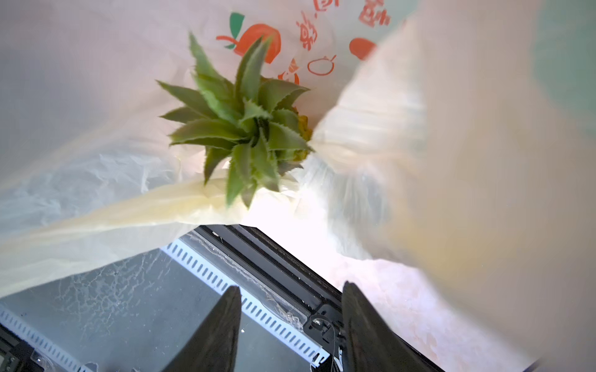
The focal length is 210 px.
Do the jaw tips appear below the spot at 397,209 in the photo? Yes.
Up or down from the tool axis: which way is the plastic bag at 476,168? It's down in the gripper's frame.
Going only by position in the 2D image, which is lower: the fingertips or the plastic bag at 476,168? The fingertips are lower in the 2D image.
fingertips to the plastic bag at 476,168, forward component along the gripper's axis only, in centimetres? Around 22.6cm forward.
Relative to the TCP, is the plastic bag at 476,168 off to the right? yes
